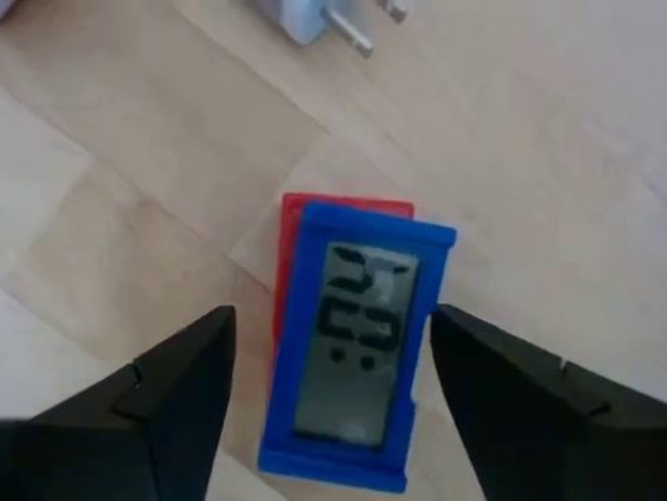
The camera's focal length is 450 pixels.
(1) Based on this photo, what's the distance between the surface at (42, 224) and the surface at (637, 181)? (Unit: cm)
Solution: Looks like 17.7 centimeters.
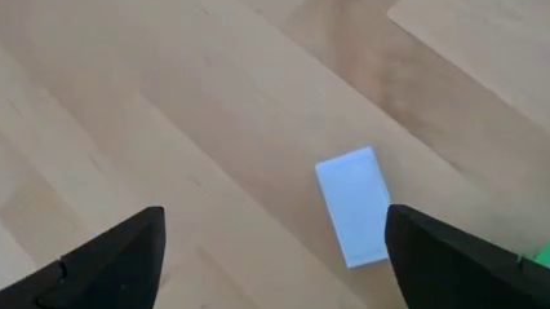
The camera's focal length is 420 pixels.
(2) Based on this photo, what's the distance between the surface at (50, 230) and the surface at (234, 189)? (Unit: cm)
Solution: Looks like 13.8 centimeters.
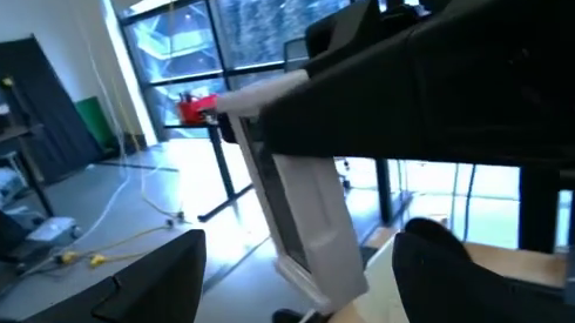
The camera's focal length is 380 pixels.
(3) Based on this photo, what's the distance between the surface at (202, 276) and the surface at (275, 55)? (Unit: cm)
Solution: Looks like 396.1 centimeters.
